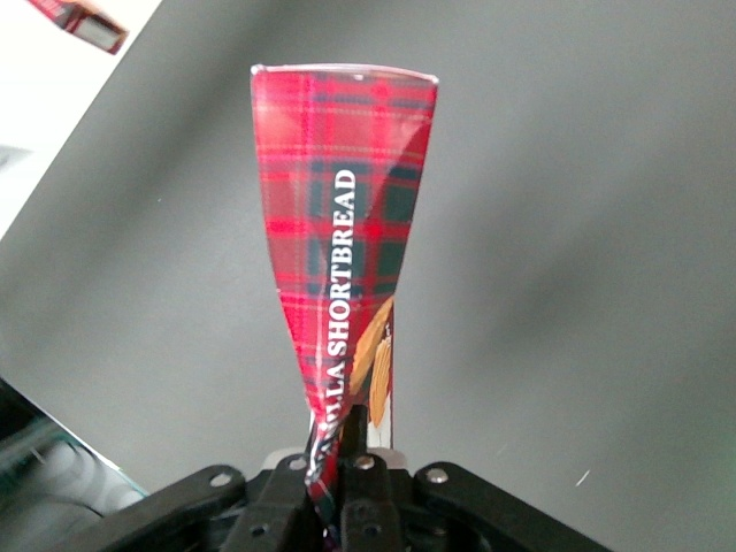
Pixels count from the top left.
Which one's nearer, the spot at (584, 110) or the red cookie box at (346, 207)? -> The red cookie box at (346, 207) is the nearer one.
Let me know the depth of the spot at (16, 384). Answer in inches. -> 24.5 in, roughly.
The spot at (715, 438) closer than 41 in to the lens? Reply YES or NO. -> YES
